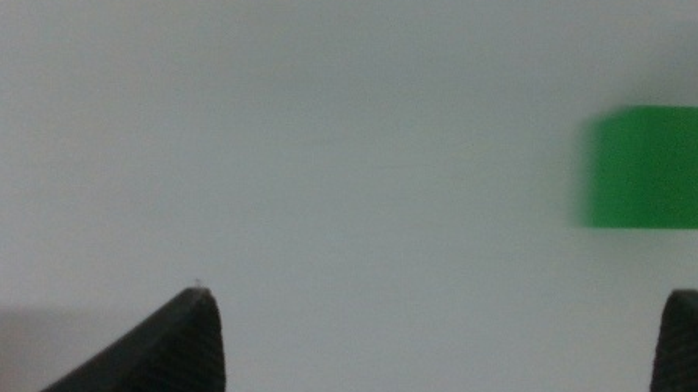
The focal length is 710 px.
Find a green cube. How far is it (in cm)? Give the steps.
Pixel: (668, 170)
Edges: (663, 230), (667, 106)
Apparent size = √((667 - 663)² + (230 - 106)²) = 124 px
Real size ≈ 5.0 cm
Distance from the camera = focal length · real size / apparent size = 710 · 5.0 / 124 = 28.6 cm
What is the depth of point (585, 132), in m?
0.335
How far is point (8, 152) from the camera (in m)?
0.314
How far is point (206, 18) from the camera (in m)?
0.323
